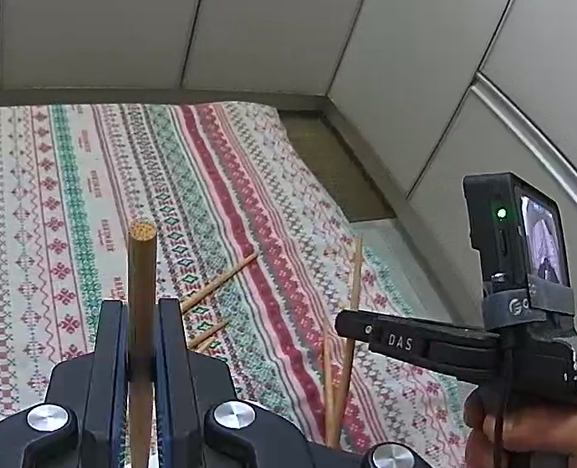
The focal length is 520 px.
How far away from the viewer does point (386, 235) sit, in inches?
45.5 in
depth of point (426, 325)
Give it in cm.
25.1 cm
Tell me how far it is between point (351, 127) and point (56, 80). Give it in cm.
71.6 cm
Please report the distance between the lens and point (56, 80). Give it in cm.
95.7 cm
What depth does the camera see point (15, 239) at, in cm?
42.5 cm
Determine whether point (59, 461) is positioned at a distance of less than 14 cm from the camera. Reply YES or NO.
YES
